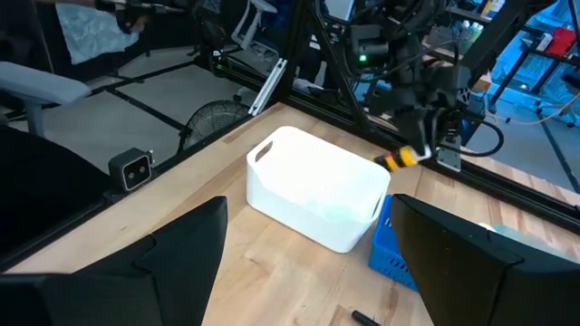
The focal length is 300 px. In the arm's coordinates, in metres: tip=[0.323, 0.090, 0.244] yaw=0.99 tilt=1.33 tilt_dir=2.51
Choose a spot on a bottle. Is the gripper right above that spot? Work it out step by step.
Bottle: at (401, 158)
Spot straight below the gripper: below the image
Offset right in the image: about 0.208 m
Offset up in the image: about 0.322 m
Image right, in the arm's axes = (cos(yaw), sin(yaw)) = (cos(0.99), sin(0.99)) = (0.549, 0.836)
Image up, in the arm's axes = (-sin(yaw), cos(yaw)) = (-0.836, 0.549)
Move = offset right * image right + offset up * image up = 0.208 * (0.549, 0.836) + 0.322 * (-0.836, 0.549) = (-0.155, 0.351) m
Goal = tip + move = (0.323, 0.090) + (-0.155, 0.351) = (0.168, 0.441) m
Length of the move = sqrt((-0.155)^2 + 0.351^2) = 0.384 m
Lined up (within 0.02 m)? 0.384 >= 0.02, so no
